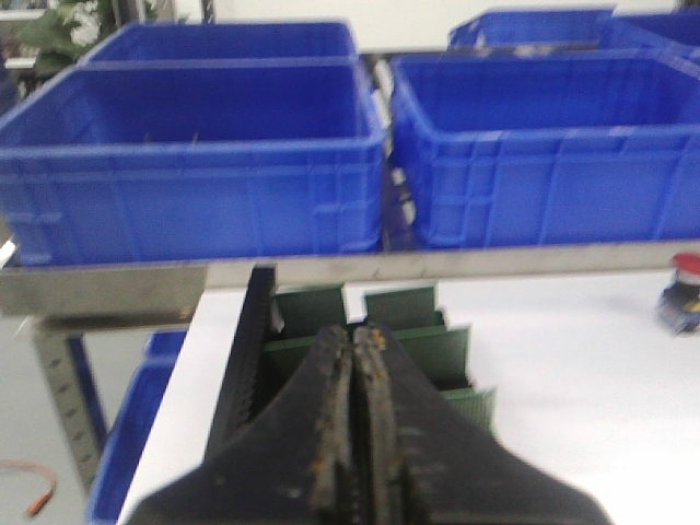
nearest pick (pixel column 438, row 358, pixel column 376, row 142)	pixel column 438, row 358
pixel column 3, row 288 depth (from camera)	60.5 cm
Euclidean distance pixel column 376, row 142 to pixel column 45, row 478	124.7 cm
